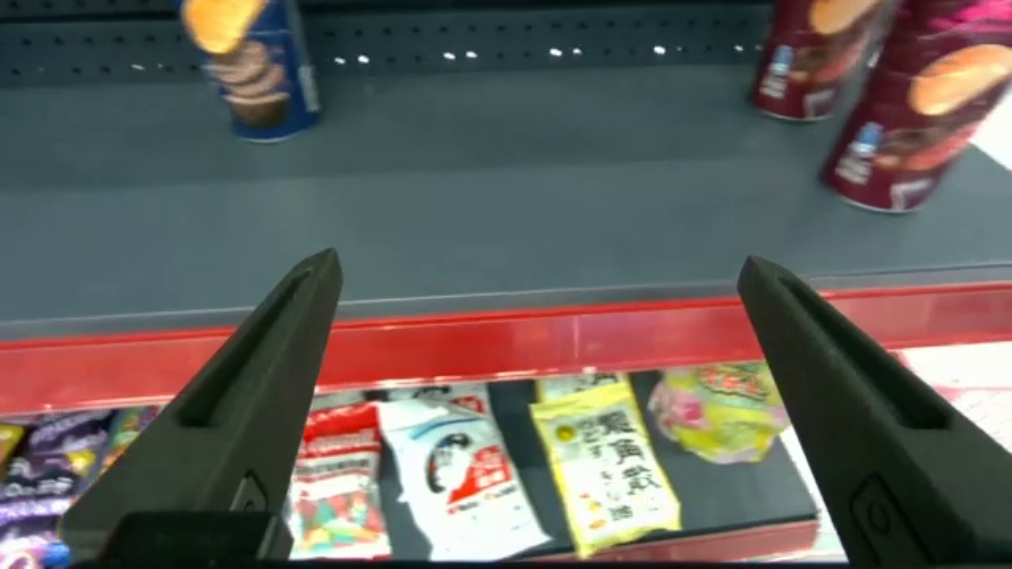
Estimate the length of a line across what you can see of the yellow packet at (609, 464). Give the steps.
True size ≈ 12.0 cm
Opposite edges: (557, 482), (652, 451)
Apparent size = √((652 − 557)² + (482 − 451)²) = 100 px
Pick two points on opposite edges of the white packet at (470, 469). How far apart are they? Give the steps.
True size ≈ 12.4 cm
Opposite edges: (406, 500), (507, 452)
Apparent size = √((507 − 406)² + (500 − 452)²) = 112 px
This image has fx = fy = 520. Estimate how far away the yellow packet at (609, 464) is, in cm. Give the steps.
Depth = focal length × true size / apparent size = 520 × 12.0 / 100 = 62.4 cm
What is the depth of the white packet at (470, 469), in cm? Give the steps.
Depth = focal length × true size / apparent size = 520 × 12.4 / 112 = 57.6 cm
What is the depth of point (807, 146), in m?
0.385
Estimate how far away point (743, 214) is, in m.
0.323
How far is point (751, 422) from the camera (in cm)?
58.7
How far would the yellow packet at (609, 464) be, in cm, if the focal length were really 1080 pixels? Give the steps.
Depth = focal length × true size / apparent size = 1080 × 12.0 / 100 = 129.6 cm
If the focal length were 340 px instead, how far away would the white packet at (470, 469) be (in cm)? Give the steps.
Depth = focal length × true size / apparent size = 340 × 12.4 / 112 = 37.6 cm
